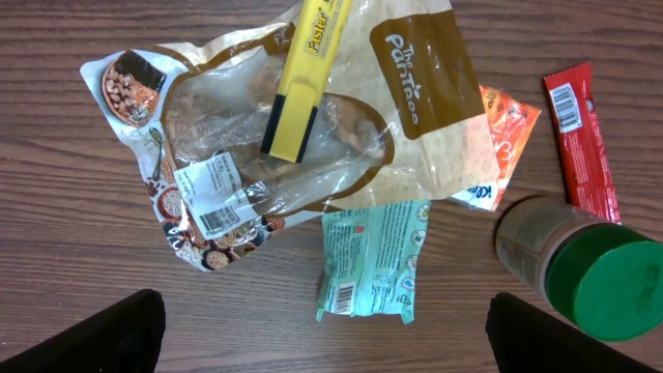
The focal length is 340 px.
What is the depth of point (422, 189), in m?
0.21
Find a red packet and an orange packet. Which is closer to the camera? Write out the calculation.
Red packet: pixel (591, 187), depth ~ 24.8 cm
Orange packet: pixel (512, 114), depth ~ 21.7 cm
Comparison: 21.7 < 24.8
Closer: orange packet
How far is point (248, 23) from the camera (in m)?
0.21
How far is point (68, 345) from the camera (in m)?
0.06
